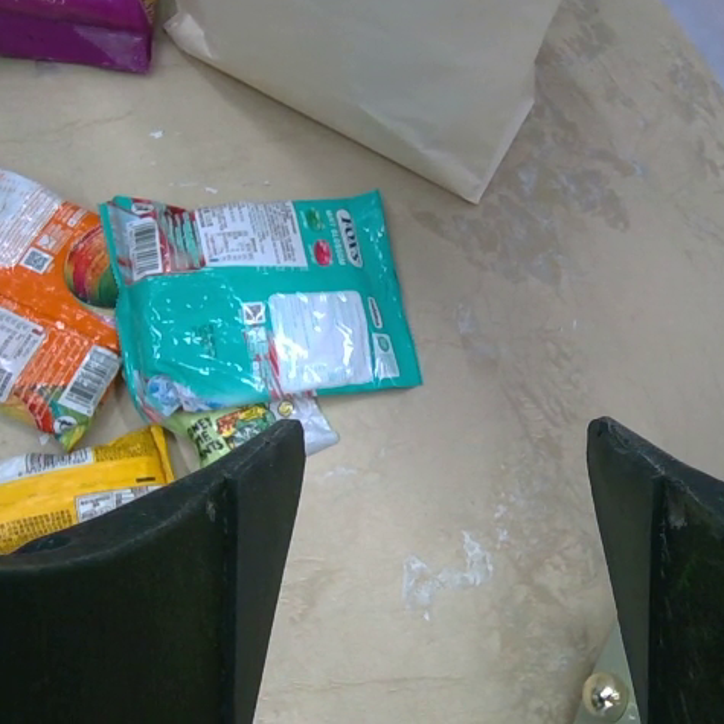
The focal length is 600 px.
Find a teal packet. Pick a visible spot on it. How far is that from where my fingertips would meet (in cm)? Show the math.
Where the fingertips would meet: at (444, 429), depth ≈ 15.0 cm
Teal packet: at (250, 304), depth ≈ 34.5 cm
Forward = object depth − fingertip depth = 34.5 − 15.0 = 19.5 cm
Right of the fingertips ≈ -11.4 cm
Down from the fingertips ≈ -5.2 cm
Straight-line distance = √(forward² + right² + down²) = √(19.5² + (-11.4)² + (-5.2)²) = 23.2 cm
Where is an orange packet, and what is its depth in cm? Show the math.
Position in the image: (34, 354)
Edge pixels: (35, 183), (35, 426)
Span in the image = 426 − 183 = 243 px
True span ≈ 13.6 cm
Depth = focal length × true span ÷ span in the image = 600 × 13.6 ÷ 243 = 33.6 cm
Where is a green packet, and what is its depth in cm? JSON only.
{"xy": [220, 430], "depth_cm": 33.9}
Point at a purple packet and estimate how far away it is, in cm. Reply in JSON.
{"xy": [95, 29], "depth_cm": 38.4}
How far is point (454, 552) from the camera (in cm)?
36.7
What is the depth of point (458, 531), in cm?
37.2
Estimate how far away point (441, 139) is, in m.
0.39
